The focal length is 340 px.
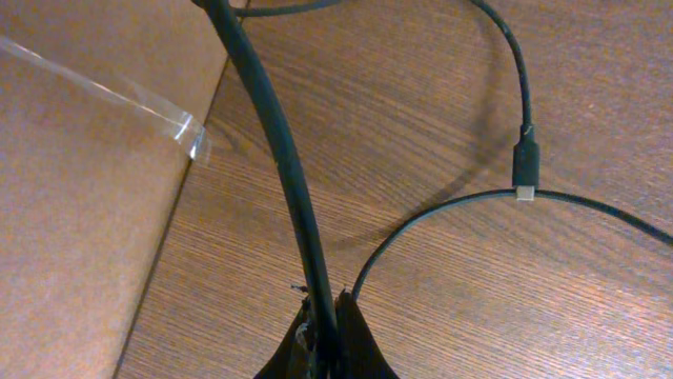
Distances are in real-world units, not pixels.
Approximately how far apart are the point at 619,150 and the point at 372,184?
14.3 cm

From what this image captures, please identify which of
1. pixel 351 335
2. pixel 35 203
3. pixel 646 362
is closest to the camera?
pixel 351 335

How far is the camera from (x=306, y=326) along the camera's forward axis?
73 mm

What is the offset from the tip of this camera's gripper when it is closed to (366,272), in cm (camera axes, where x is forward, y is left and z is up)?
(11.1, -1.9, -1.6)

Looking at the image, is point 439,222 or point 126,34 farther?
point 439,222

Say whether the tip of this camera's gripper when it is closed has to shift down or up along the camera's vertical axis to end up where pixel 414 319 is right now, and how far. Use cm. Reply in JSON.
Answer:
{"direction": "down", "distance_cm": 4.3}

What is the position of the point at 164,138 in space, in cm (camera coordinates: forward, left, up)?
(20.6, 10.5, 3.1)

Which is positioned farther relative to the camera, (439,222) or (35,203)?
(439,222)

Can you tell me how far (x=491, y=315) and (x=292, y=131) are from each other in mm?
163

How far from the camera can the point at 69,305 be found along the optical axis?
0.176m

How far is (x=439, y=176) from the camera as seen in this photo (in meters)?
0.206

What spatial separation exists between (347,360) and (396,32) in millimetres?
206

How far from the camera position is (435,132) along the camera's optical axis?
0.683 feet

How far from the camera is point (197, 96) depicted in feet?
0.726

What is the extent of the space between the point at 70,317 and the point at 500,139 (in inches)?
10.15

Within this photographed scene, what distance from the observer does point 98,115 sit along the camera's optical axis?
160 millimetres

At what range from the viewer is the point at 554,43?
20.4 centimetres

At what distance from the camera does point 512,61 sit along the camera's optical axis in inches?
8.10

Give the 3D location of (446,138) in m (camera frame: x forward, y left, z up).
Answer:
(0.207, -0.066, 0.031)

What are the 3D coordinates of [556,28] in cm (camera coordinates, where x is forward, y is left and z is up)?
(20.4, -13.3, 9.7)

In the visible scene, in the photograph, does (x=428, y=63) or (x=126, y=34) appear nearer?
(x=126, y=34)

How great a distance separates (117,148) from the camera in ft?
0.576

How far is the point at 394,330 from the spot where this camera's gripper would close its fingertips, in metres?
0.122

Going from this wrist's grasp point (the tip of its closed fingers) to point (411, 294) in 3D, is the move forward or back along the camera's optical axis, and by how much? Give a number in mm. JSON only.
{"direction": "forward", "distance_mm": 107}

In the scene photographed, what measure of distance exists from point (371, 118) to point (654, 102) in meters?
0.162

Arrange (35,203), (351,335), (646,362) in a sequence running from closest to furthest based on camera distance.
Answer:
(351,335) → (35,203) → (646,362)

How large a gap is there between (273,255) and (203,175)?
0.071 m
